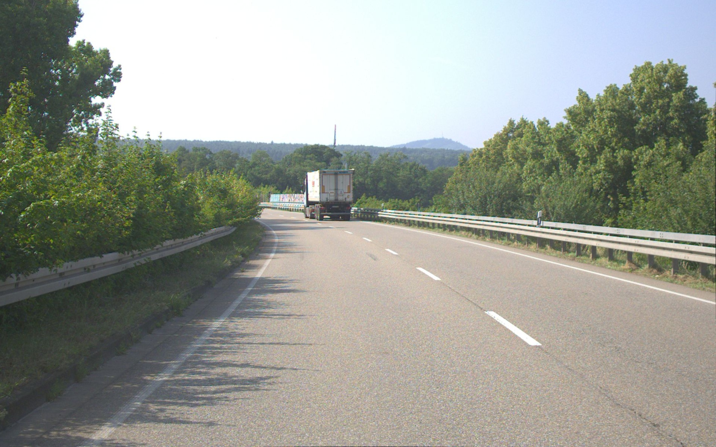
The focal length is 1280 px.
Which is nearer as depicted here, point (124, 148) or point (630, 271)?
point (124, 148)

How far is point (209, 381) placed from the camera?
10946 mm

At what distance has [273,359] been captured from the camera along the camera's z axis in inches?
490

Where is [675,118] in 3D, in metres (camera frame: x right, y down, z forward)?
(15.43, -4.84, 61.66)

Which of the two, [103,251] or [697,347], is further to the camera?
[103,251]

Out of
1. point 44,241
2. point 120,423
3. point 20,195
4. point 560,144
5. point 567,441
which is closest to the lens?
point 567,441

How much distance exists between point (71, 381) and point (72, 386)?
46mm

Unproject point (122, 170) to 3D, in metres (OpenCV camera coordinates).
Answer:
(-3.30, -0.68, 18.11)

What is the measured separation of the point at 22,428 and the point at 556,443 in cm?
359

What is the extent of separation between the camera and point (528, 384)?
34.9ft

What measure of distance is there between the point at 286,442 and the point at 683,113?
55.7m

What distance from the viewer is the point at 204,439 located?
8206 mm

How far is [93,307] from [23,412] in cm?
675

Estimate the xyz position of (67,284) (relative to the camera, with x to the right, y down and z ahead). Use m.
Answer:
(-3.20, 0.72, 14.17)

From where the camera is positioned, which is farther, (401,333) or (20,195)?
(401,333)

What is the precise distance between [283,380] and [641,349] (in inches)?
162

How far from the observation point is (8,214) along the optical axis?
1057 centimetres

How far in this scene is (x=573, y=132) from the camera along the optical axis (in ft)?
245

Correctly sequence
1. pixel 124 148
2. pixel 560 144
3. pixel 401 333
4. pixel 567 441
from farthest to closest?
pixel 560 144 → pixel 124 148 → pixel 401 333 → pixel 567 441

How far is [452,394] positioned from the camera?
33.2 feet

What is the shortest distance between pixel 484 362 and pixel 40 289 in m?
4.55

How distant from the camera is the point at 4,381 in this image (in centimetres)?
944

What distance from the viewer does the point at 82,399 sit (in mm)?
9980
